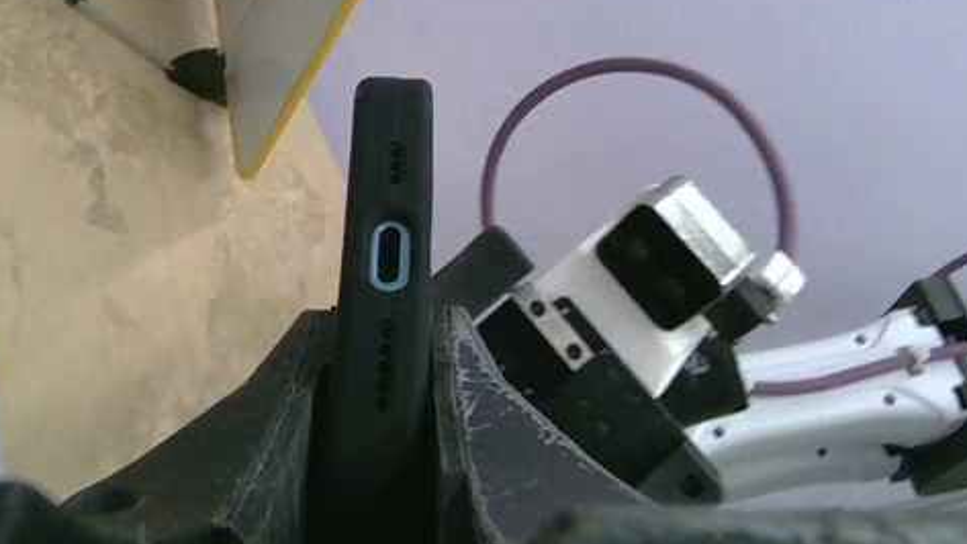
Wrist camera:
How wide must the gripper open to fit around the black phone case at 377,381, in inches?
I'd say 0.4 in.
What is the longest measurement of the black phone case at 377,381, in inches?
I'd guess 2.3 in.
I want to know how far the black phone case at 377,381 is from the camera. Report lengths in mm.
I'd estimate 105 mm.
